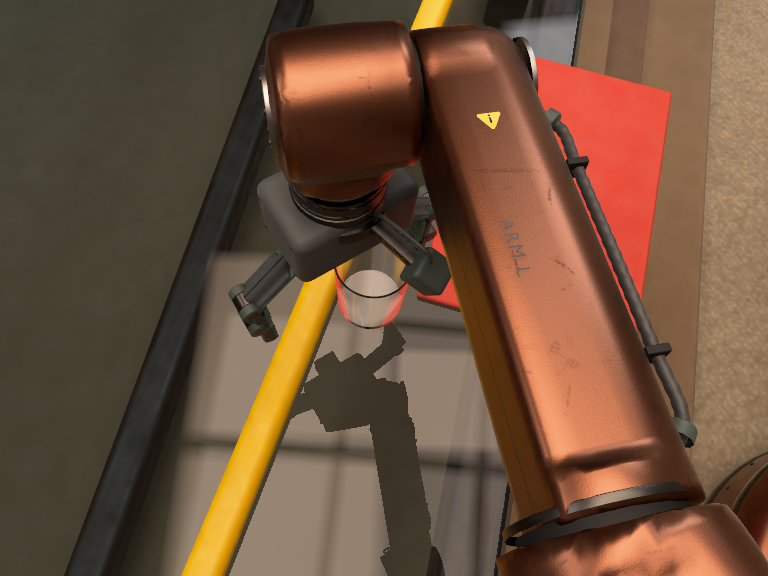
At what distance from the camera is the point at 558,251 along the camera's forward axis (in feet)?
0.93

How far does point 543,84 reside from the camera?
847 millimetres

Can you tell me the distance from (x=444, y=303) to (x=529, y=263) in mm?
457

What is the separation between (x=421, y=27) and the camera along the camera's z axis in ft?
2.77

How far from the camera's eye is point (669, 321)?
1.23 meters

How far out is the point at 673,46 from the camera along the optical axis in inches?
57.58

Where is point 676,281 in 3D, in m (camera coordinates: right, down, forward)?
(0.540, -0.012, 1.257)

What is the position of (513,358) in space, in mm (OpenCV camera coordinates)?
(49, 27, 260)

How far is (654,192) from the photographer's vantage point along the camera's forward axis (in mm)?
798

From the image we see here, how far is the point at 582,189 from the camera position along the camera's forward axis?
0.32 m

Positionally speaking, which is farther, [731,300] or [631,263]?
[731,300]

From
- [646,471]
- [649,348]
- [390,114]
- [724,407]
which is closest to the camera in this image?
[646,471]

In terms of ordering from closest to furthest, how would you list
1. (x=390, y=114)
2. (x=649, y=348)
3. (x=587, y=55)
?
(x=649, y=348) < (x=390, y=114) < (x=587, y=55)

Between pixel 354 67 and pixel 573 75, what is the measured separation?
609 mm

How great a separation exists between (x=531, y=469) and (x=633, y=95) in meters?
0.72

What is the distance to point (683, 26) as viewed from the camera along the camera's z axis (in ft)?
4.87

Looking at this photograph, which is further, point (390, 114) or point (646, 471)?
point (390, 114)

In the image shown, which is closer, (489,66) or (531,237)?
(531,237)

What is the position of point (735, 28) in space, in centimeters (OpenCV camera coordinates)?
(78.3, -57.8, 151.5)

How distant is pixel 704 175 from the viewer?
1.35 m

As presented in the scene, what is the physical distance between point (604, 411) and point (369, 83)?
0.18 m

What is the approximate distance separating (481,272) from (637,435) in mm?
87

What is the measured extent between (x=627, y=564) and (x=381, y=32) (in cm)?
25.7
